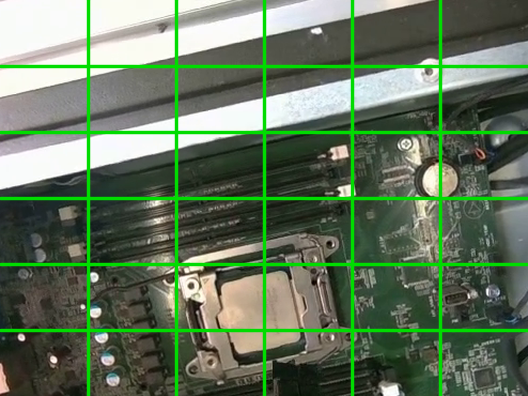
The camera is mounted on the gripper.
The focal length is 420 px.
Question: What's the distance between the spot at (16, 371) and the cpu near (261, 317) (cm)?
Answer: 14.0 centimetres

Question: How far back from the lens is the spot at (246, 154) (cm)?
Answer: 24.2 centimetres

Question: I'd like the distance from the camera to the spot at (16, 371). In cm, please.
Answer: 23.2 centimetres

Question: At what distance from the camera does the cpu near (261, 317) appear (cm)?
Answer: 23.9 centimetres

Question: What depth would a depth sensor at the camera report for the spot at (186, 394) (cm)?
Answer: 25.0 centimetres

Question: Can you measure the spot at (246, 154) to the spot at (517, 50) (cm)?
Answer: 16.4 centimetres

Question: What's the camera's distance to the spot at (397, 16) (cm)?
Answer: 9.0 centimetres

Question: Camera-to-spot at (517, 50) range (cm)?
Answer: 9.1 centimetres

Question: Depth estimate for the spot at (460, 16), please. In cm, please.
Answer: 8.9 centimetres

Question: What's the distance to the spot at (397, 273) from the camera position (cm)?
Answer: 24.5 centimetres

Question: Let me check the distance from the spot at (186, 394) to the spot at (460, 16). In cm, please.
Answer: 24.1 centimetres

